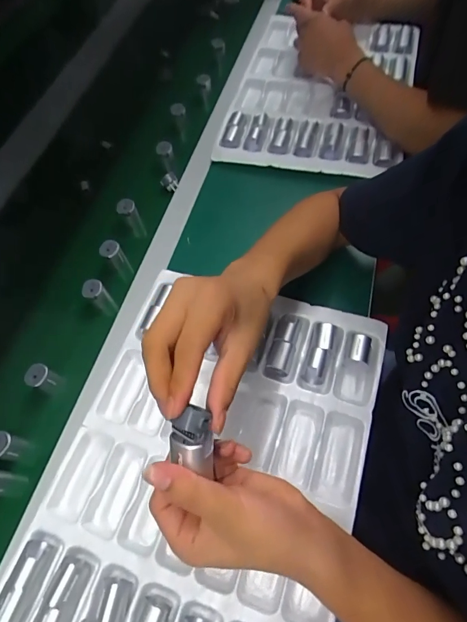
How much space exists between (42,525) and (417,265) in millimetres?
526

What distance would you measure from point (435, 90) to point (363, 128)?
12.7cm

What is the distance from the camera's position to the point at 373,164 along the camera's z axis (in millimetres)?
614

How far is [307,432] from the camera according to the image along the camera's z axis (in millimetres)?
440

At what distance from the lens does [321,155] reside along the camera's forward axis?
2.082 feet

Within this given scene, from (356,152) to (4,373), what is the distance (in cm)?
66.0

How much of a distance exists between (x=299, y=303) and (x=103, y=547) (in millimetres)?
351

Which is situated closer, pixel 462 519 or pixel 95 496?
pixel 462 519

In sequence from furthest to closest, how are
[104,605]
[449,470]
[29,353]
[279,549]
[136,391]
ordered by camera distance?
1. [29,353]
2. [136,391]
3. [104,605]
4. [449,470]
5. [279,549]

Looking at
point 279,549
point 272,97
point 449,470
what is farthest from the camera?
point 272,97

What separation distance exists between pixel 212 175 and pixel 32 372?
0.41 m

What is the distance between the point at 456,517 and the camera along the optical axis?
0.926 feet

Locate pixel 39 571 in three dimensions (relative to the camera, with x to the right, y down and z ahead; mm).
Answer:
(-195, 261, 387)

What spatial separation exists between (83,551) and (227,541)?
221 mm

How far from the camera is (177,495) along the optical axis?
0.825 feet

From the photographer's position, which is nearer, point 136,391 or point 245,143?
point 136,391

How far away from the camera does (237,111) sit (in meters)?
0.70

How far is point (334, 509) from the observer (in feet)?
1.29

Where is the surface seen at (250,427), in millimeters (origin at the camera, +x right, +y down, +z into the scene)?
(20, 137, 452)

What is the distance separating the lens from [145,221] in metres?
0.66

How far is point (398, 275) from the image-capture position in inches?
19.84

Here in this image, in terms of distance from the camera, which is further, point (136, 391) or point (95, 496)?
point (136, 391)

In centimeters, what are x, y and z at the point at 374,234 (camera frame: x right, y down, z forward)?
(17.9, -9.7, 48.8)
